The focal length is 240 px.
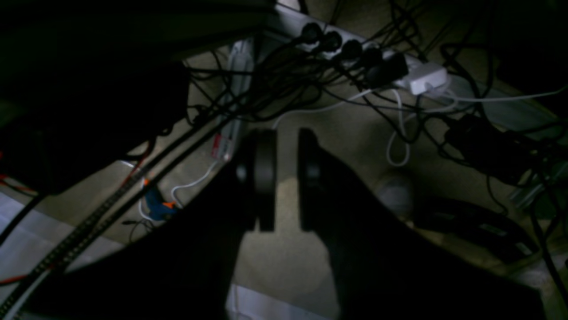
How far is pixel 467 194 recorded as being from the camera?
66.0 cm

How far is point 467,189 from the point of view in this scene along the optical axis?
2.143 feet

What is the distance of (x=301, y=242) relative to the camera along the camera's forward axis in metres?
0.795
